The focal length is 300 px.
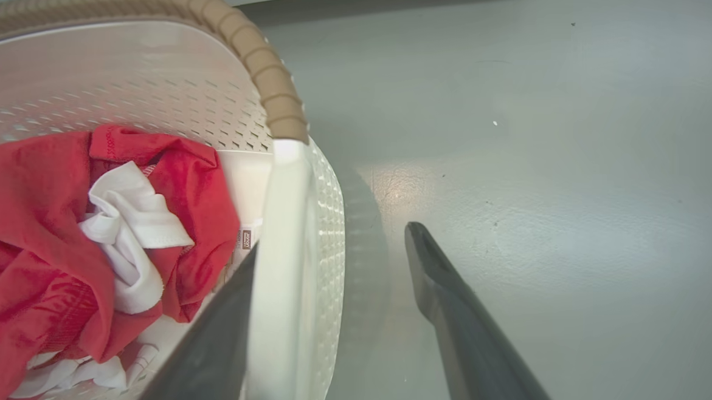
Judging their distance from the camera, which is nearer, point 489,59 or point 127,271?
point 127,271

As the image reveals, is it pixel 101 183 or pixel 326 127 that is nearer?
pixel 101 183

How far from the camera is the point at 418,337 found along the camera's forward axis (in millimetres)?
205

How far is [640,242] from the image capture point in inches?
7.17

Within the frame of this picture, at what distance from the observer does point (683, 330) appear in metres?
0.169

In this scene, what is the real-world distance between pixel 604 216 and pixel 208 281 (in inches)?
10.59

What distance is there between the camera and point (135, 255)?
0.567ft

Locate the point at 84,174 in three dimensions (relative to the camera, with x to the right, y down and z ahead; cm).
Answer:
(-16.7, -1.6, 18.2)

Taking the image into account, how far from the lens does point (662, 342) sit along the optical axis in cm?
17.1

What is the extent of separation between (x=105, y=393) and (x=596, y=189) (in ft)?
1.164

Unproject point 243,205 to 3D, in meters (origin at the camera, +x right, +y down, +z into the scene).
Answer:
(-0.086, 0.004, 0.231)

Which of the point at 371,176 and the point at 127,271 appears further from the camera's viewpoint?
the point at 371,176

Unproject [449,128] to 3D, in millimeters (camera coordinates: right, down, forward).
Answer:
(66, -51, 219)

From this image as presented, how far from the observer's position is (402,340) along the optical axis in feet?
0.679

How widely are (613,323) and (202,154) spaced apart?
0.971 ft

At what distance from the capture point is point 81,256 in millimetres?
154

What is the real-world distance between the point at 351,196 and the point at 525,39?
0.164 metres

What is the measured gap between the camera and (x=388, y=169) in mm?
225

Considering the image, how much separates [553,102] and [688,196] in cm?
10.2

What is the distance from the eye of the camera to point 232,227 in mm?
220

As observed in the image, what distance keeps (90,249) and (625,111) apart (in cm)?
33.5
